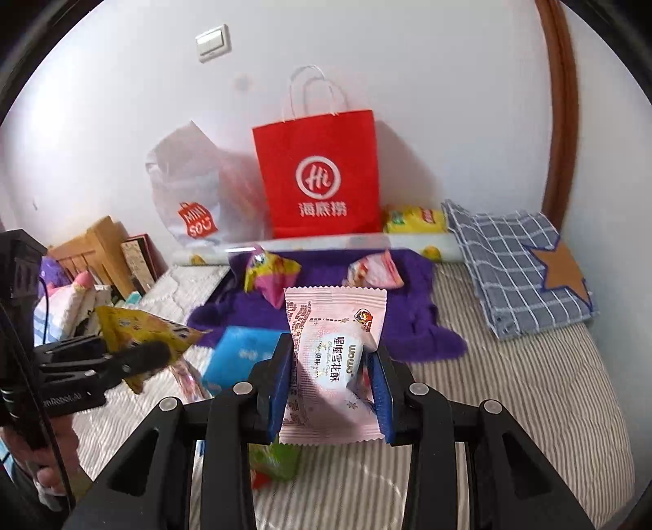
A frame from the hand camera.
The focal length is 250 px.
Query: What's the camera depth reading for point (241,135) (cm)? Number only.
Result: 49.6
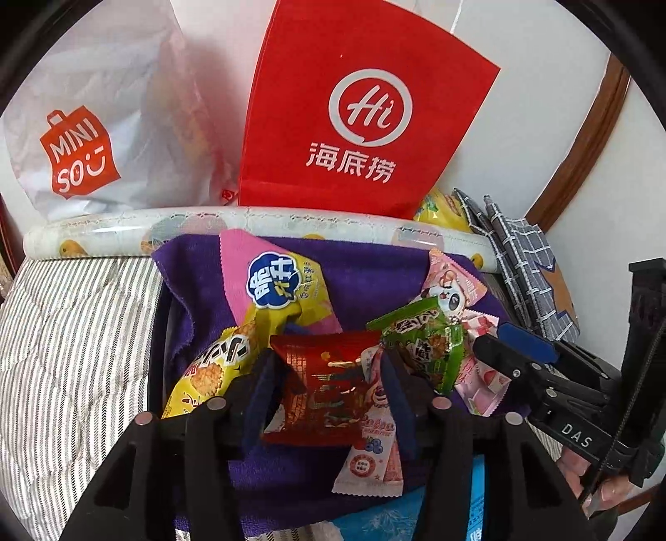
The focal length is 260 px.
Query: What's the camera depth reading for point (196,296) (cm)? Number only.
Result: 17.6
